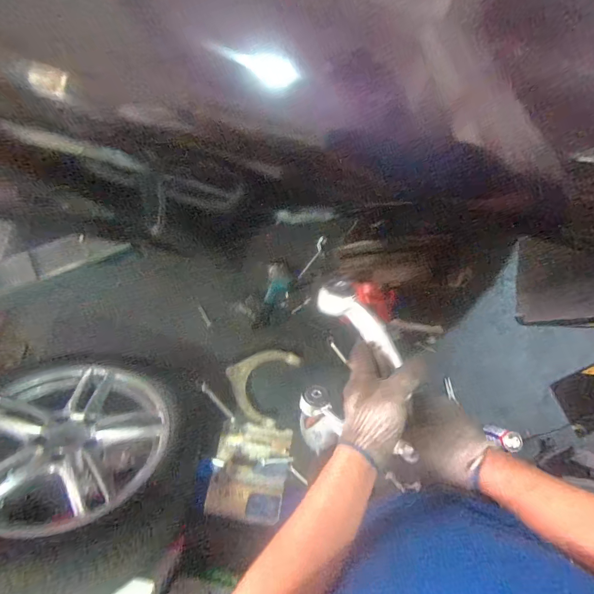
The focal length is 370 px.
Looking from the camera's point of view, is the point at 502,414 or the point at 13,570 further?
the point at 502,414

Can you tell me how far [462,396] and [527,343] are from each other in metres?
0.36

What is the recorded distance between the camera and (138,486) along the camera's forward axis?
3.314 feet

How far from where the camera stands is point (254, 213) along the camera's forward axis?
1427mm

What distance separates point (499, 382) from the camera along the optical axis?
1481 mm

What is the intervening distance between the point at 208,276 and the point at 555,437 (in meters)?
1.46

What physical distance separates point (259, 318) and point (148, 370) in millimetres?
433

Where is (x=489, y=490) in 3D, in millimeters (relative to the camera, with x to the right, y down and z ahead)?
(212, 213, 407)

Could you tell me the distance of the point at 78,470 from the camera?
952 mm

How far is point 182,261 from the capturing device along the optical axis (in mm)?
1376

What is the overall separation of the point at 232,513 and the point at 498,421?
1083 millimetres

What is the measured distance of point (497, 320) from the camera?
1510 mm

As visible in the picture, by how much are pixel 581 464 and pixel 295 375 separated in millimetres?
1025

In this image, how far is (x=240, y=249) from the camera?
142.3 centimetres

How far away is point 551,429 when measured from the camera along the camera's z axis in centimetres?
142.7

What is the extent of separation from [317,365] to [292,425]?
25.1 centimetres

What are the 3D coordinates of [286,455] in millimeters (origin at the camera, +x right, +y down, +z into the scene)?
(-40, 611, 1427)

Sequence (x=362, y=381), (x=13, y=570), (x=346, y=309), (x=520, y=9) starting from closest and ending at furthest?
(x=362, y=381), (x=346, y=309), (x=520, y=9), (x=13, y=570)

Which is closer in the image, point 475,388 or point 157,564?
point 157,564

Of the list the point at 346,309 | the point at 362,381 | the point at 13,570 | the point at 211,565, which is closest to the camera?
the point at 362,381

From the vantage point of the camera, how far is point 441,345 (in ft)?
4.74

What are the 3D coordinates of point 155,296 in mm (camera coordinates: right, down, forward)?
(-515, -3, 1343)
